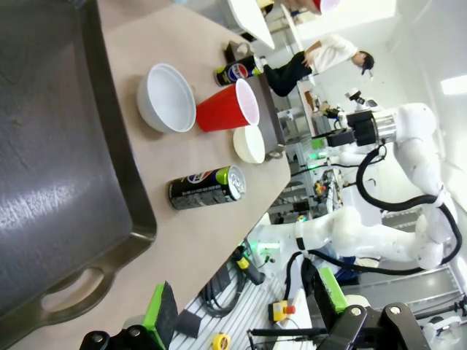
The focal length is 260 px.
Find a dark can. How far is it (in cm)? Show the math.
Pixel: (222, 185)
Opposite edges: (203, 172), (210, 205)
Size in the image = √((210 - 203)² + (205 - 172)²) = 34 px
Physical size ≈ 5.1 cm
Depth = focal length × physical size / size in the image = 260 × 5.1 / 34 = 39.0 cm
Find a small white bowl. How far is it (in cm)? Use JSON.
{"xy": [164, 96], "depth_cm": 43.7}
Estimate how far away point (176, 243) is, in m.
0.440
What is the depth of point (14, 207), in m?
0.205
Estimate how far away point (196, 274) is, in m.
0.469
